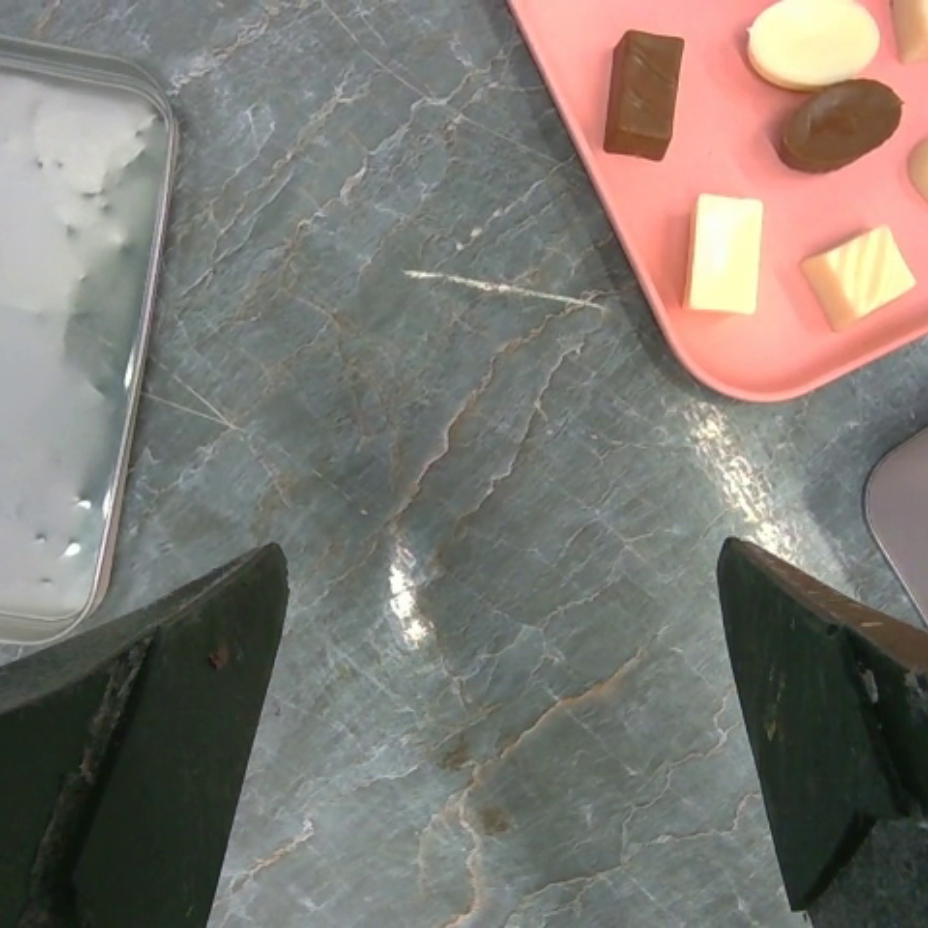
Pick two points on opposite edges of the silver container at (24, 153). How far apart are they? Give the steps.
Actual size: about 19.3 cm
Edges: (28, 43), (28, 642)
Size in the image = 642 - 43 = 599 px
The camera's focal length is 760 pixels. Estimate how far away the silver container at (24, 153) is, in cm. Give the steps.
Distance from the camera = focal length * actual size / size in the image = 760 * 19.3 / 599 = 24.5 cm
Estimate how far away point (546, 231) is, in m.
0.251
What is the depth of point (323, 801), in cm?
25.0
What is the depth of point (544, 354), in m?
0.252
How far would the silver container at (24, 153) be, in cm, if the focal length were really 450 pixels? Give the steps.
Distance from the camera = focal length * actual size / size in the image = 450 * 19.3 / 599 = 14.5 cm
